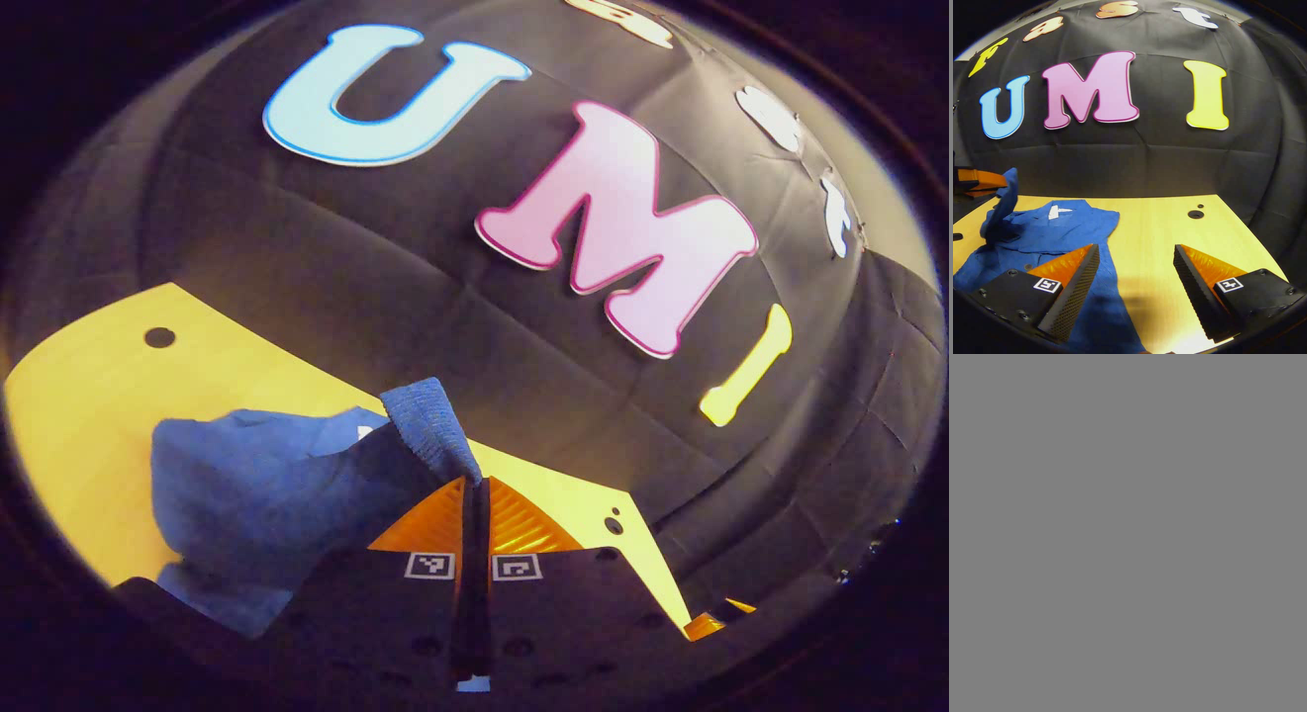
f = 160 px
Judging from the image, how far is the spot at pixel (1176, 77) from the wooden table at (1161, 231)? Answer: Measured in 3D, the distance from the spot at pixel (1176, 77) to the wooden table at (1161, 231) is 56.5 centimetres.
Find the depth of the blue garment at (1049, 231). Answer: Along the camera's viewing axis, the blue garment at (1049, 231) is 38.2 centimetres out.
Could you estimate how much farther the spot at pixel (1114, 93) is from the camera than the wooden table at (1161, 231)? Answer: From the camera, the spot at pixel (1114, 93) is more distant than the wooden table at (1161, 231) by 6.6 centimetres.
